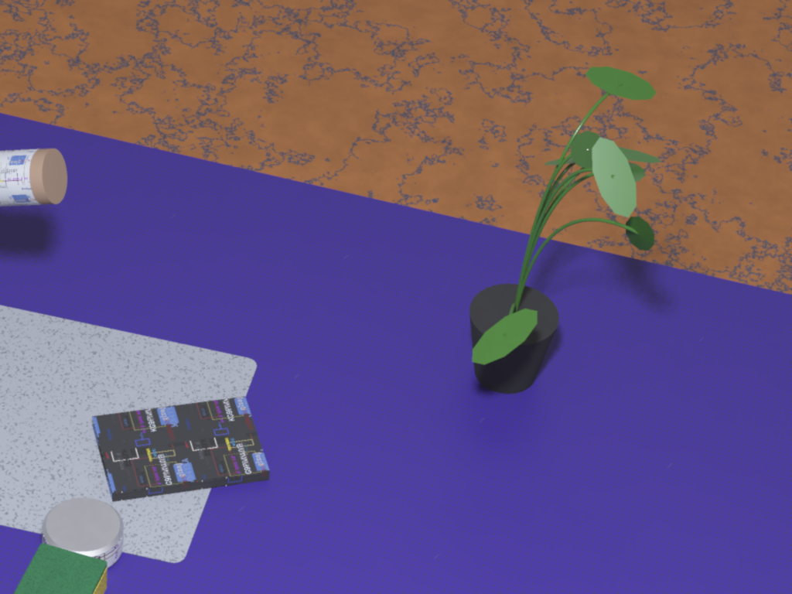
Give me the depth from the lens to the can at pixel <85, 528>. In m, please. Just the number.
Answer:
2.79
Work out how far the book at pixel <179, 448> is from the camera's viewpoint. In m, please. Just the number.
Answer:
2.92
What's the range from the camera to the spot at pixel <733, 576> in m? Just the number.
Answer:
2.87
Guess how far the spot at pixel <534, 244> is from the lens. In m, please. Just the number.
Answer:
2.93
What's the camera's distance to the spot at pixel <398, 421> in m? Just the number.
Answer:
3.00
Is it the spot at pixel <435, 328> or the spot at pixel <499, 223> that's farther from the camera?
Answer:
spot at pixel <499, 223>
